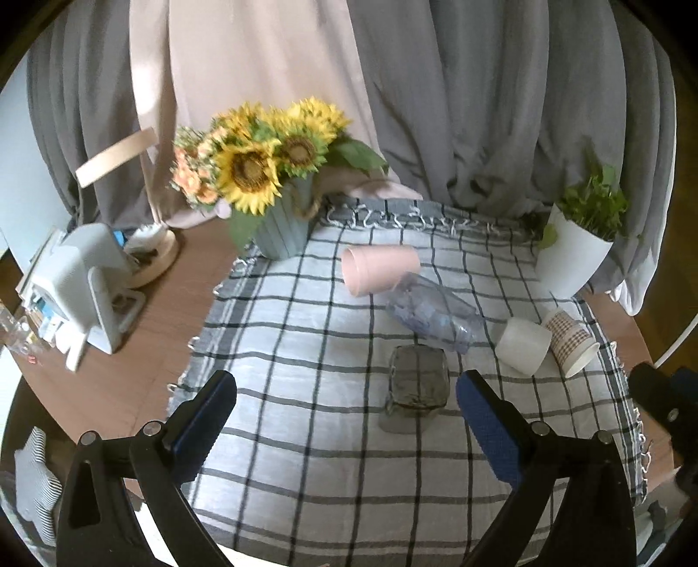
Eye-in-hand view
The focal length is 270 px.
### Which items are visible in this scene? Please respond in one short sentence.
The scene contains several cups, a vase of sunflowers, a potted plant, a tablecloth, curtains and a lamp.

### Tell me the distance between the camera and the white cup at (523, 345). Report lengths in meters.
around 0.279 meters

### Tell me whether the spot at (434, 316) is closer to the camera than the checked cloth at (306, 436). Answer yes or no.
no

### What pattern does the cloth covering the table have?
Dark checks on white

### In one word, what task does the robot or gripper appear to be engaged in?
Grasping

